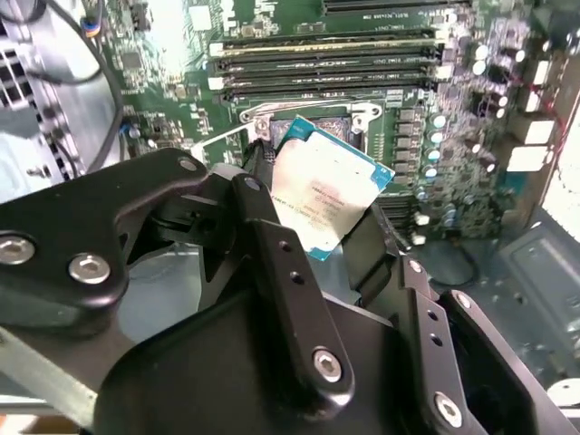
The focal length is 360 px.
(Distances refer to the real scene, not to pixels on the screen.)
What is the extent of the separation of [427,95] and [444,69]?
0.03 m

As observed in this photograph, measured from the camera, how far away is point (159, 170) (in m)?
0.10

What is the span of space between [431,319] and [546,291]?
0.578 ft

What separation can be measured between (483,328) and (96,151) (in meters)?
0.31

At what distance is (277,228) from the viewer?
94 millimetres

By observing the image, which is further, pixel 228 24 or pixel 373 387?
pixel 228 24

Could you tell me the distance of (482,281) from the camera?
0.901 ft

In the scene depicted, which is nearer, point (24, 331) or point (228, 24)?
point (24, 331)

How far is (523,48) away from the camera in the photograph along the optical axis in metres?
0.23

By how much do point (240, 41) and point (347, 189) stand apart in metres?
0.15

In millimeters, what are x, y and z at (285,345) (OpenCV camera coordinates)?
(-1, 24, 65)

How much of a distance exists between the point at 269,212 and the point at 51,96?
0.870 ft

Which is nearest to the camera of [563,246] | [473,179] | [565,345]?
[565,345]

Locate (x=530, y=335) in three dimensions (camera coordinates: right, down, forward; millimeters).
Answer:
(150, 75, 220)

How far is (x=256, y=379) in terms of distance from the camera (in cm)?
6.4

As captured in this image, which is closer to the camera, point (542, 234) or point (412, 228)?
point (542, 234)

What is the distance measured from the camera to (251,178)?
11.7 centimetres

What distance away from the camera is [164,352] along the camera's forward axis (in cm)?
6.0

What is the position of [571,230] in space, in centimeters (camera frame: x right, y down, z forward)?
(18.0, 1.0, 22.7)

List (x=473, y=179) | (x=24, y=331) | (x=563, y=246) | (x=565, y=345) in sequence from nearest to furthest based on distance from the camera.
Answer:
(x=24, y=331) < (x=565, y=345) < (x=563, y=246) < (x=473, y=179)

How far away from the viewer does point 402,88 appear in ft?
0.82

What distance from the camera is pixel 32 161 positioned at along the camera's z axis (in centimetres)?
20.1

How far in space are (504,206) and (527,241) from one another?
0.04 metres
